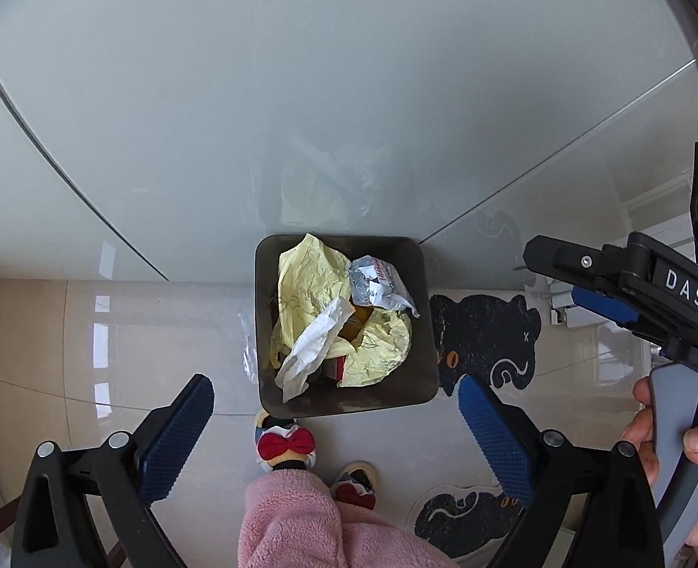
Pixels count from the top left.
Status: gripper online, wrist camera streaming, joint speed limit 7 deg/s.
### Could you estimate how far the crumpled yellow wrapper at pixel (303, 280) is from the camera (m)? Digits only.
0.348

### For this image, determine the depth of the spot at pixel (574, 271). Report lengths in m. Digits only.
0.106

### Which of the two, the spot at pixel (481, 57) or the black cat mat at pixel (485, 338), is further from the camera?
black cat mat at pixel (485, 338)

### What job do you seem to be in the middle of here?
Probably picking up or throwing away rubbish

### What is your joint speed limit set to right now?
My joint speed limit is set to 7 deg/s.

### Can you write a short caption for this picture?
A dark bin holding crumpled wrappers stands on a shiny tiled floor, seen from above.

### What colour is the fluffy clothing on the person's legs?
Pink

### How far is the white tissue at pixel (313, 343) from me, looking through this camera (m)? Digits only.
0.310

